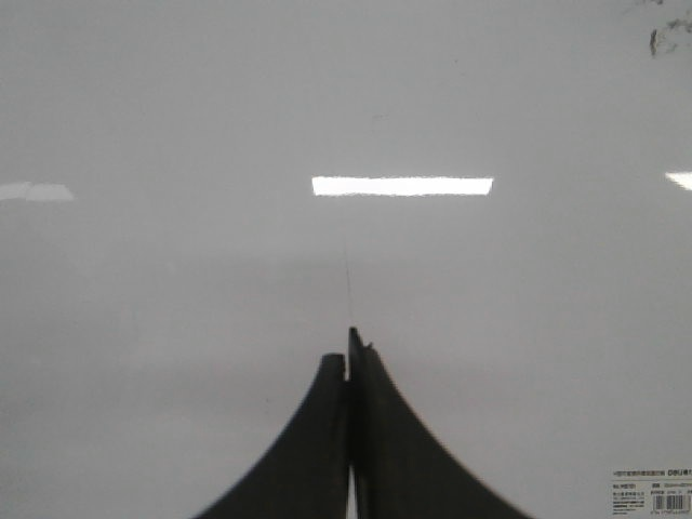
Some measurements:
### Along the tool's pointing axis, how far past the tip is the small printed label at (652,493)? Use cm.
14.5 cm forward.

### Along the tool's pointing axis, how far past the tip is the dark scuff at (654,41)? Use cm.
22.9 cm forward.

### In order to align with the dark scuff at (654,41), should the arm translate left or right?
Right.

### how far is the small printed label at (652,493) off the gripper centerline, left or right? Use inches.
It's 6.9 in right.

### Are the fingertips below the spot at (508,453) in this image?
No.

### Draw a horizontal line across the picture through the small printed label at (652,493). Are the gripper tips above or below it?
The gripper tips appear above the small printed label at (652,493) in the picture.

